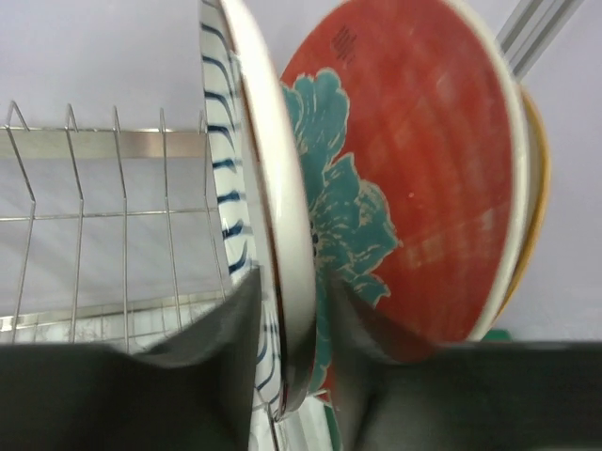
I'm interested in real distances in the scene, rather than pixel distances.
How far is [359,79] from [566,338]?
0.285m

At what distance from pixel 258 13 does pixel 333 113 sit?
0.103 meters

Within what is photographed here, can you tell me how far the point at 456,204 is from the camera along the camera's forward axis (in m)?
0.146

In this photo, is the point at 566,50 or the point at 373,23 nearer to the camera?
the point at 373,23

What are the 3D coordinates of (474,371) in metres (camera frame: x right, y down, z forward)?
(0.016, 0.013, 0.033)

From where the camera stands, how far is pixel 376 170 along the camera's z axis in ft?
0.640

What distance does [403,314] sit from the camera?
6.54 inches

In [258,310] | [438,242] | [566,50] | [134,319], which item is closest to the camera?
[258,310]

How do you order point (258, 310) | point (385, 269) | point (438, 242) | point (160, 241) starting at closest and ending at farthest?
point (258, 310) < point (438, 242) < point (385, 269) < point (160, 241)

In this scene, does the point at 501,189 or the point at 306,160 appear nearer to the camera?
the point at 501,189

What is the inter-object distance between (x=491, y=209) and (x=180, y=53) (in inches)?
9.44

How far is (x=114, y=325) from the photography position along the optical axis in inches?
20.99

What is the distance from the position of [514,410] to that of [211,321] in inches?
2.91

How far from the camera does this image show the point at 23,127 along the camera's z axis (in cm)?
25.2

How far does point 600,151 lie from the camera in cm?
28.3

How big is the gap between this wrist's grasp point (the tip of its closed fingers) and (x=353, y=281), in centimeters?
6.4

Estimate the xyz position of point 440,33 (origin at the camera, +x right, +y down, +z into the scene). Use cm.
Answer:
(5.8, -7.9, 14.9)

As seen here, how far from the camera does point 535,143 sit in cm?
14.2

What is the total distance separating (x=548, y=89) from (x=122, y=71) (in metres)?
0.351

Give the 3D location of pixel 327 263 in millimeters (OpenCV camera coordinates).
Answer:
(17, 23, 225)

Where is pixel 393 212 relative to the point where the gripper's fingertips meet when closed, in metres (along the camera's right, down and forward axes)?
(0.049, -0.027, 0.033)

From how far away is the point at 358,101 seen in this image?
20.9 cm

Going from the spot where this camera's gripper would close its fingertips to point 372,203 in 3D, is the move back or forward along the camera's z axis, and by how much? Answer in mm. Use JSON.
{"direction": "forward", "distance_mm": 47}

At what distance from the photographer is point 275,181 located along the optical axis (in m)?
0.096

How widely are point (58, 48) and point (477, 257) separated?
0.928 ft

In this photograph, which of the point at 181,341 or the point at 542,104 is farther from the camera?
the point at 542,104

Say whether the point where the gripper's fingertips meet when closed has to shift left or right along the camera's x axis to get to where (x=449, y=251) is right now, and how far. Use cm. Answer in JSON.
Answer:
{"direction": "right", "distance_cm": 6.2}
